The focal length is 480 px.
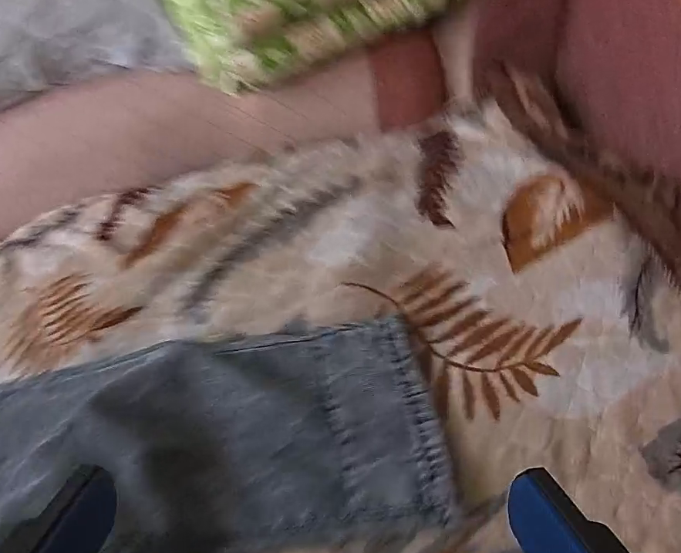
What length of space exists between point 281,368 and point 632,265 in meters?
0.313

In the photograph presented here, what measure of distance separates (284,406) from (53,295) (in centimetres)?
31.4

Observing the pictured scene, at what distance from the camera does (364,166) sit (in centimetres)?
53.7

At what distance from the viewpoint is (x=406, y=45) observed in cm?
57.6

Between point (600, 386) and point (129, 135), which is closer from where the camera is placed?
point (600, 386)

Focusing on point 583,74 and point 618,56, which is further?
point 583,74

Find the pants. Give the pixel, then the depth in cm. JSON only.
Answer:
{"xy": [224, 426], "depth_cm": 29.5}

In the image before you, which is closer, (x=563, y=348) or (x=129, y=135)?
(x=563, y=348)

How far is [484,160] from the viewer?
512 millimetres

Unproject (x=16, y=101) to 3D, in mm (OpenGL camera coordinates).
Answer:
(-448, 264, -524)

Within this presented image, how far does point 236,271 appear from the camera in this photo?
42.7 cm

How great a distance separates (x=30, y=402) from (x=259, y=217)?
0.950 ft

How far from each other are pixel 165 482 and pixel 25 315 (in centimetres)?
30.7

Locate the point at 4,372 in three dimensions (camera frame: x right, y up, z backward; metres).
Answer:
(-0.329, -0.085, -0.373)

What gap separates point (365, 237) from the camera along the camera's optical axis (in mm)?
426

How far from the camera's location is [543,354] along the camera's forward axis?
1.039 ft

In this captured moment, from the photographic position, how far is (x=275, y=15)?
43.5cm

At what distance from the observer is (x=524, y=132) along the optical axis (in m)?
0.517
